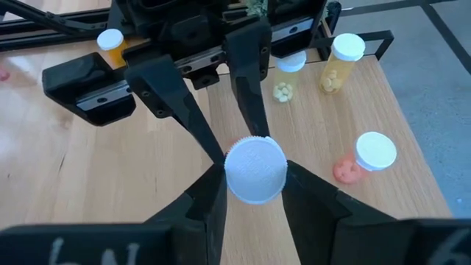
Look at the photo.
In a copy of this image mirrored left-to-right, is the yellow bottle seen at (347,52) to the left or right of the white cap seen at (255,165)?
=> left
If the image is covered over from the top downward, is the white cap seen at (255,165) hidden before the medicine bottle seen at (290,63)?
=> no
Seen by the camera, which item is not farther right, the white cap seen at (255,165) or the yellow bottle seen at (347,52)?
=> the white cap
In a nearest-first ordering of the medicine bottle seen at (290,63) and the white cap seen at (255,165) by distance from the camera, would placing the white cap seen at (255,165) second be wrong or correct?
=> wrong
